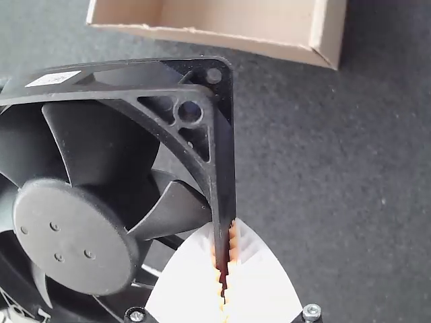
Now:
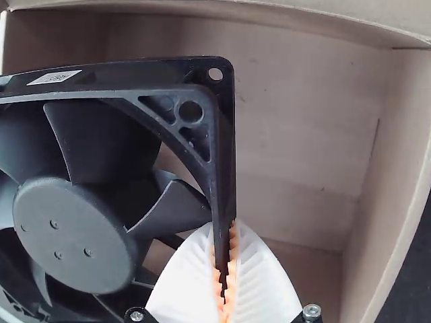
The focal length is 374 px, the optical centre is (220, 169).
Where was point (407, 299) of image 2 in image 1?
[394, 122]
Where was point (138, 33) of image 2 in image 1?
out of view
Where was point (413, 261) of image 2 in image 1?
[391, 81]
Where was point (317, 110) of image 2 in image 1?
out of view
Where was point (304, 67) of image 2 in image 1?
out of view
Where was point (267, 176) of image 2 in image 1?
[272, 11]
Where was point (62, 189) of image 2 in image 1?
moved
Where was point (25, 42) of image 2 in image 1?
out of view
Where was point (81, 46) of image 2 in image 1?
out of view
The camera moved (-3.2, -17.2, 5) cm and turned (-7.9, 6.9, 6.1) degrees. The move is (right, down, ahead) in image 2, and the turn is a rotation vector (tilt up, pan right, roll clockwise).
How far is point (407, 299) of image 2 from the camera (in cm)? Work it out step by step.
Same point in image 1: (394, 122)
Lens distortion: too large to triangulate
Depth by eye ≈ 20.7 cm
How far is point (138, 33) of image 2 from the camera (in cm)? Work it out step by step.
Same point in image 1: out of view, so can't triangulate
Depth by eye ≈ 20.1 cm
